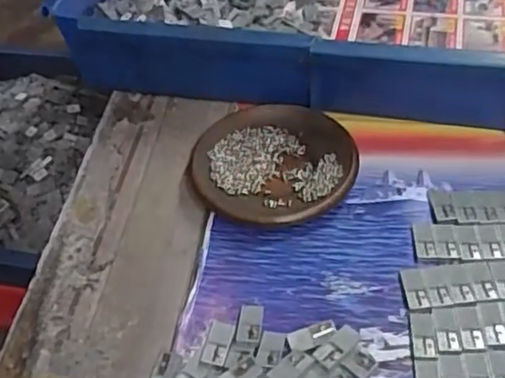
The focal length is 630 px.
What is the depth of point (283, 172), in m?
0.436
